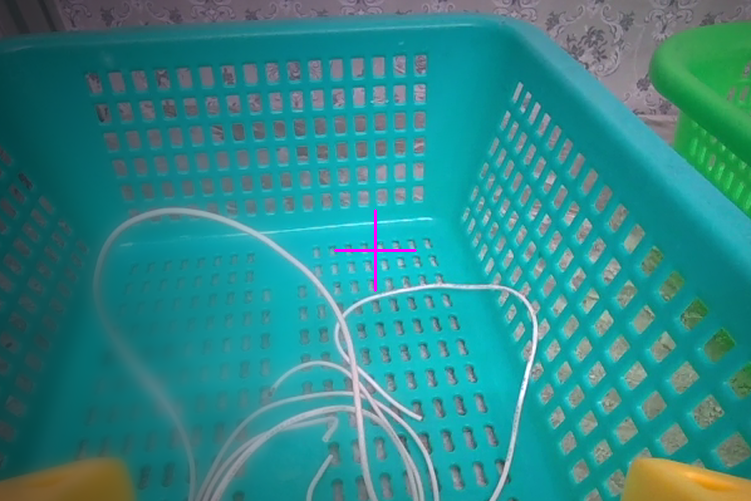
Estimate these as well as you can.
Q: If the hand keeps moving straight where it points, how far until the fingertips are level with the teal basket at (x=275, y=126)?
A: 20.2 centimetres
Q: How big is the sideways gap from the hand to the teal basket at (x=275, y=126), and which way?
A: left by 5.3 centimetres
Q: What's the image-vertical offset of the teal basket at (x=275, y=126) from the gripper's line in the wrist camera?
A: up by 4.4 centimetres
